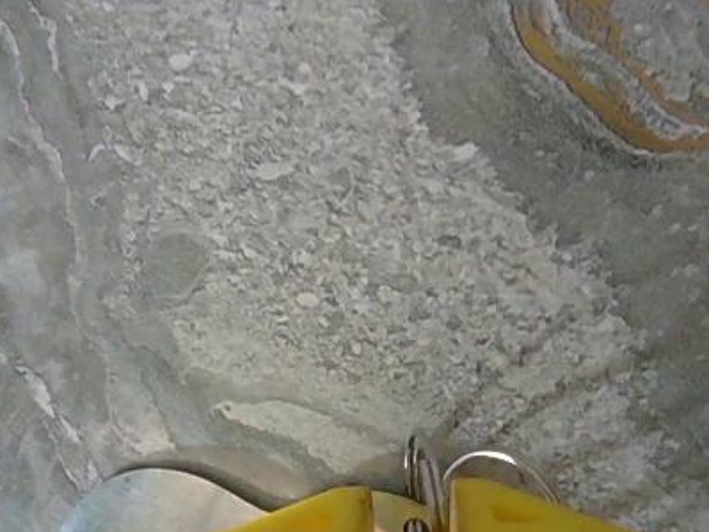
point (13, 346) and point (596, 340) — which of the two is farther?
point (13, 346)

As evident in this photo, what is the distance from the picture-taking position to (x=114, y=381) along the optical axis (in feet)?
0.395

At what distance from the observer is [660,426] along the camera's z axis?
9.6 centimetres

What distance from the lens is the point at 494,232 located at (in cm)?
9.9

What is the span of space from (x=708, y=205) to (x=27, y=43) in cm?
10.9

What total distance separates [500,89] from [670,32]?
24 millimetres

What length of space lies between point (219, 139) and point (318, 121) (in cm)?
1.6

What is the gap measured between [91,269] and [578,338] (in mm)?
79

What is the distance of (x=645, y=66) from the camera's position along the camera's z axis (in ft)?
0.297

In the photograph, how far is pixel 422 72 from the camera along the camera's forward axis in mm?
99

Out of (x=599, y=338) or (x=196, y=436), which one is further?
(x=196, y=436)

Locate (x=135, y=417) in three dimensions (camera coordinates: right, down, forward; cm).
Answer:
(-3.7, 2.5, 12.0)

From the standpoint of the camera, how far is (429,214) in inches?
4.00

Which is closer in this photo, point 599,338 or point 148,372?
point 599,338

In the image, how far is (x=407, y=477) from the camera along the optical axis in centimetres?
10.7

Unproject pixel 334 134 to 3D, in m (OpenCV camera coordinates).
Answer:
(-0.003, -0.020, 0.104)

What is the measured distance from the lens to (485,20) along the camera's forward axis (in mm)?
96

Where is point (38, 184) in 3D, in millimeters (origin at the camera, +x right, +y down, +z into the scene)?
(-53, -14, 120)

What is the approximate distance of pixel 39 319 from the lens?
12.3 cm

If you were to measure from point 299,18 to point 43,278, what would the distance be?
6.2cm

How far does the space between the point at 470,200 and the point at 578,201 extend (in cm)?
1.5
